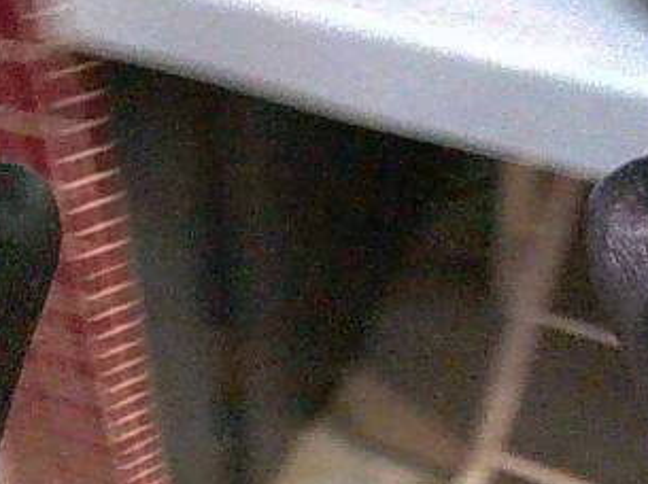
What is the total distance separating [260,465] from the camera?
953mm

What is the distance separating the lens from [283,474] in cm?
102.0

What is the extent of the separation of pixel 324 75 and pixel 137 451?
1.519 ft

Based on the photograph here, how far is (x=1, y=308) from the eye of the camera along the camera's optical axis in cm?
8.2

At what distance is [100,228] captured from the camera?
1.805 feet

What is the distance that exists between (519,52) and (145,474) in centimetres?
55.0

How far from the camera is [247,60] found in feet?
1.198

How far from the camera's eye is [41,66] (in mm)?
470

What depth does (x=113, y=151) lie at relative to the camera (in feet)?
1.739

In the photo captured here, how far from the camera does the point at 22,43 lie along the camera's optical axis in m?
0.464

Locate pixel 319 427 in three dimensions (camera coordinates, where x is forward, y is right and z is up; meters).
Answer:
(1.066, -0.007, -0.221)

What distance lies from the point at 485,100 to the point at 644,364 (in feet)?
0.804

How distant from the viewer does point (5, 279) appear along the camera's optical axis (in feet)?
0.271

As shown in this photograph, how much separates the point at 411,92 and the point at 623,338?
251 millimetres

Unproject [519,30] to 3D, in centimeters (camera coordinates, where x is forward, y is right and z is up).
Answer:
(32.9, 7.4, 8.1)

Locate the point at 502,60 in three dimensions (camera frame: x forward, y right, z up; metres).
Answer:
(0.316, 0.065, 0.067)

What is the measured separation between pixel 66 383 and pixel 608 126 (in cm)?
49.2

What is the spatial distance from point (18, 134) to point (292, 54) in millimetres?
234
